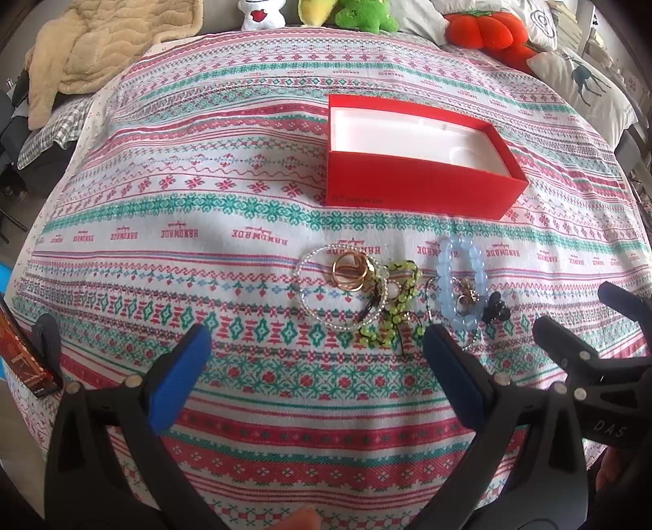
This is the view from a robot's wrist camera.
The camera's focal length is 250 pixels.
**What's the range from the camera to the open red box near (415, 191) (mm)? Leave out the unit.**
176

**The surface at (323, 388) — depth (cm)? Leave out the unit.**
12.9

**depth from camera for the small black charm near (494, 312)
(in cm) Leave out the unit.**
14.6

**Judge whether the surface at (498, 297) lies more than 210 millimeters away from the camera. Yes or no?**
No

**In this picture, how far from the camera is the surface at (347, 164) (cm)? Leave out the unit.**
16.0

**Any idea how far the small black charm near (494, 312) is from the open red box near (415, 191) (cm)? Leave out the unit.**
11.0

